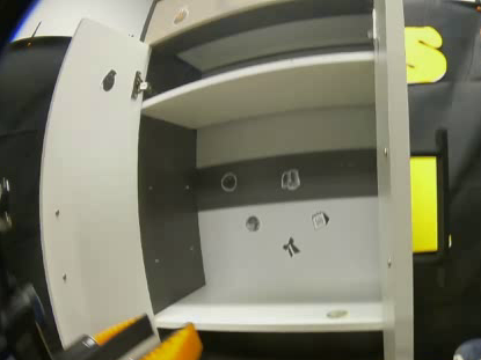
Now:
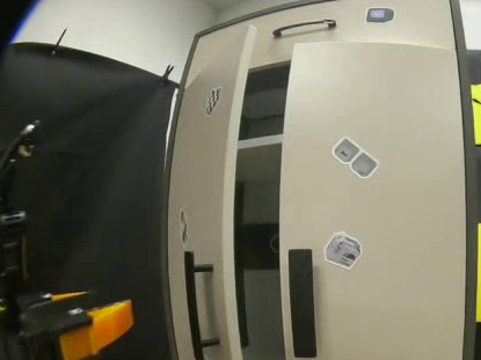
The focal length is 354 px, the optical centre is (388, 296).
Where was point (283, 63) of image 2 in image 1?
[229, 14]
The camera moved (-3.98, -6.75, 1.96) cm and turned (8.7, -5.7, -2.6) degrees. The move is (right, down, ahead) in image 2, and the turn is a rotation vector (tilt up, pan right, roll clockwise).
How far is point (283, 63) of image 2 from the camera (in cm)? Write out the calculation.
Same point in image 1: (229, 14)
Lens distortion: too large to triangulate
Estimated depth ~ 40.8 cm
